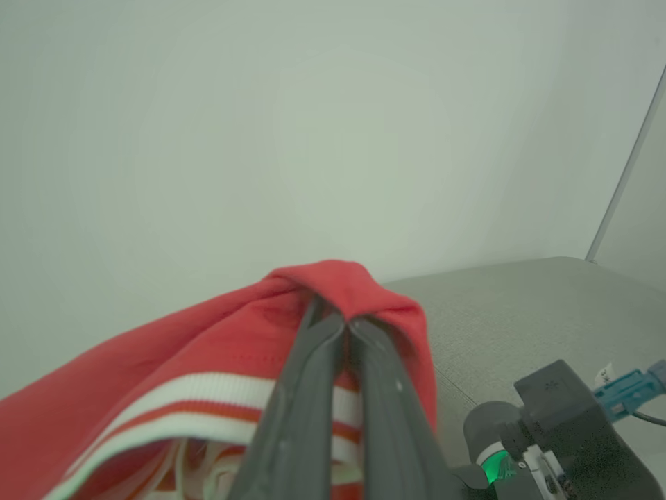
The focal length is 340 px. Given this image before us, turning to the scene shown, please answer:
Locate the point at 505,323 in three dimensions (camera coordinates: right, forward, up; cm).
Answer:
(34.7, 65.8, -14.7)

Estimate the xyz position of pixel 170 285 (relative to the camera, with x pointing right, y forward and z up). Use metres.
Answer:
(-0.264, 0.548, -0.059)

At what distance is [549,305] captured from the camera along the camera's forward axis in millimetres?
755

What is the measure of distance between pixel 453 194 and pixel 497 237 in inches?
11.95

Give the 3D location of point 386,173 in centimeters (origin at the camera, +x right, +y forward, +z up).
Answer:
(11.4, 70.8, 15.8)

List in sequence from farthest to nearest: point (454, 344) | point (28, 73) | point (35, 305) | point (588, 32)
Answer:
point (588, 32), point (454, 344), point (35, 305), point (28, 73)

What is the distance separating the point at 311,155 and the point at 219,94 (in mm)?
176

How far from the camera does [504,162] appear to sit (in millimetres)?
904

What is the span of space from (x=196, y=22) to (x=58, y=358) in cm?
51.6

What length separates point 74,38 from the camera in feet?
1.25

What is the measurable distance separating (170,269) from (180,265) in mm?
17

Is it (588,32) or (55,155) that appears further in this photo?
(588,32)

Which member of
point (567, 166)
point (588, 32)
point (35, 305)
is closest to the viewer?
point (35, 305)

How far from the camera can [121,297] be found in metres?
0.51

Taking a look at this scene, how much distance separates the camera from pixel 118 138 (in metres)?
0.44

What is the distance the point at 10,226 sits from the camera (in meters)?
0.41

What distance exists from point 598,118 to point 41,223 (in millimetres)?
1490

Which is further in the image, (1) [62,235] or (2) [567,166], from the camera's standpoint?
(2) [567,166]

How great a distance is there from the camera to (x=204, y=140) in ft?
1.64

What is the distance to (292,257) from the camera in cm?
65.6

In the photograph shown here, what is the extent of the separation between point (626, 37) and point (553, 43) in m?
0.37

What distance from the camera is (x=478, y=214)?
93.1 centimetres

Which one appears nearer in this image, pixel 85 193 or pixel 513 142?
pixel 85 193
